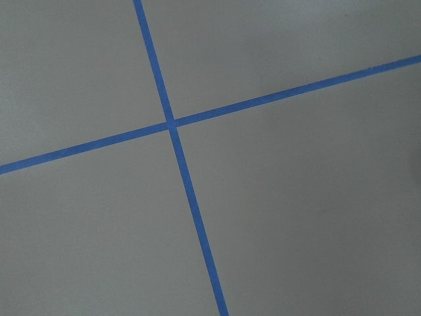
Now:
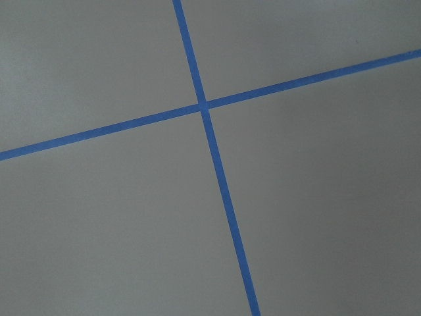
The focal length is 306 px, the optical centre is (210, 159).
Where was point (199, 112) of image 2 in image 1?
[167, 131]
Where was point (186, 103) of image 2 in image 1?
[154, 121]
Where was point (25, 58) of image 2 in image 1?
out of view
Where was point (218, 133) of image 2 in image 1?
[187, 150]
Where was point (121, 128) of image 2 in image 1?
[88, 148]
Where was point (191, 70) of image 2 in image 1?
[158, 89]
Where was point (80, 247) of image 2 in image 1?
[48, 271]
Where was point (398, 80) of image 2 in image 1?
[358, 96]
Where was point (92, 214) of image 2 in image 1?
[60, 236]
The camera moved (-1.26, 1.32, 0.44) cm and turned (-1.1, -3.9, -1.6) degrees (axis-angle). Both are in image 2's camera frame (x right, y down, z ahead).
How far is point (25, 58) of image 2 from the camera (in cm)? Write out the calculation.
Same point in image 1: out of view, so can't triangulate
Estimated depth ≈ 37.9 cm
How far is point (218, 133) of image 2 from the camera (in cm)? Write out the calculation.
Same point in image 1: (187, 150)
Lens distortion: small
Corrected for the turn = (187, 150) rotated by (1.1, 3.9, 1.6) degrees = (208, 144)
Parallax in y = 144 - 133 = 11 px
Pixels from centre = 144 - 159 = -15 px
Depth = (focal length · move down - pixels from centre · move ahead) / parallax = (306 · 1.32 - (-15) · 0.44) / 11 = (403.92 - (-6.6)) / 11 = 410.52 / 11 = 37.3 cm
